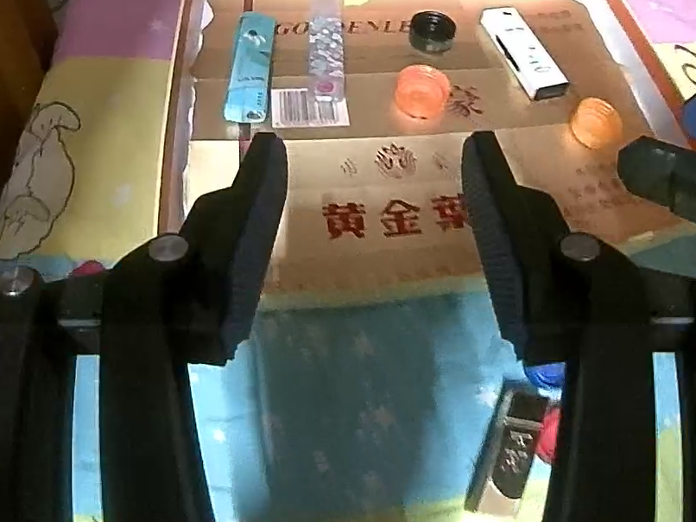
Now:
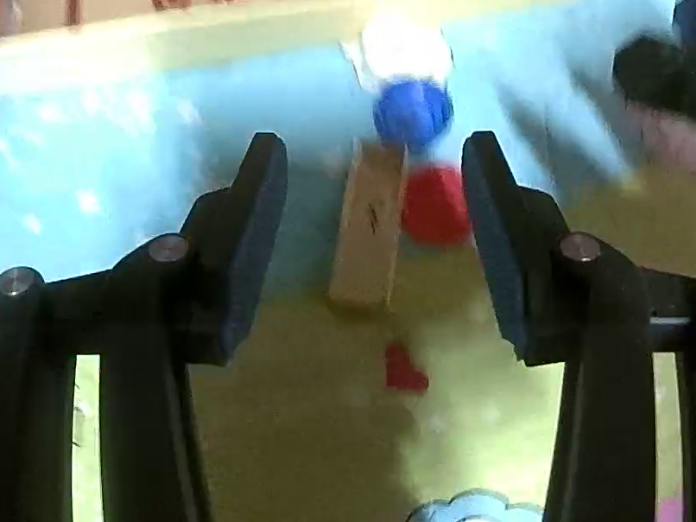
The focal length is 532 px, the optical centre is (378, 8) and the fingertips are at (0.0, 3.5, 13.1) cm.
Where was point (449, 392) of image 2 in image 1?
out of view
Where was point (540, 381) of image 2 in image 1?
out of view
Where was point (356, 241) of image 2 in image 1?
[499, 473]
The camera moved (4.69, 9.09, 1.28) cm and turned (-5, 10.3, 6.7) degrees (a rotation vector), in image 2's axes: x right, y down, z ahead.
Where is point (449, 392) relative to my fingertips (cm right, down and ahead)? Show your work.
In image 1: out of view, so can't triangulate
Depth ≈ 13.6 cm
Right of the camera ≈ 2.3 cm
Down from the camera ≈ 12.2 cm
From the fingertips = (right, down, depth) - fingertips = (2.3, 12.2, 13.6) - (0.0, 3.5, 13.1) = (2.3, 8.7, 0.5) cm
Between the fingers? no
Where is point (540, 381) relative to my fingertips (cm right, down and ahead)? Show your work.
In image 1: out of view, so can't triangulate
Depth ≈ 14.0 cm
Right of the camera ≈ 5.5 cm
Down from the camera ≈ 12.5 cm
From the fingertips = (right, down, depth) - fingertips = (5.5, 12.5, 14.0) - (0.0, 3.5, 13.1) = (5.5, 9.0, 0.9) cm
Between the fingers? no
